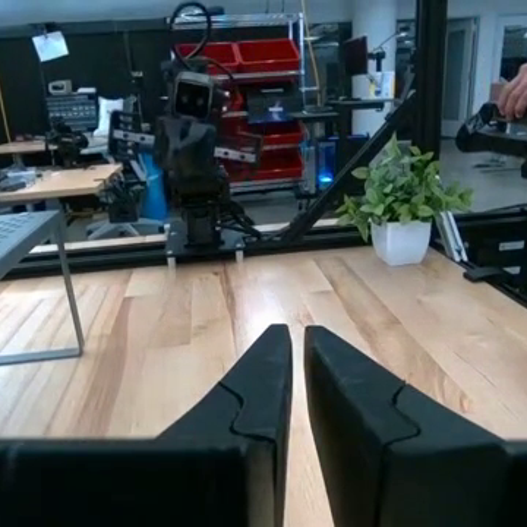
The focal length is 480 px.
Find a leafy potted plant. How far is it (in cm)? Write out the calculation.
Pixel: (406, 198)
Opposite edges: (363, 167), (429, 227)
Span in pixels = √((429 − 363)² + (227 − 167)²) = 89 px
True span ≈ 12.2 cm
Distance from the camera = focal length × true span / span in pixels = 480 × 12.2 / 89 = 65.8 cm
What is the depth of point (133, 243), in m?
0.802
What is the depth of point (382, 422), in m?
0.064
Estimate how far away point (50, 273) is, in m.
0.743
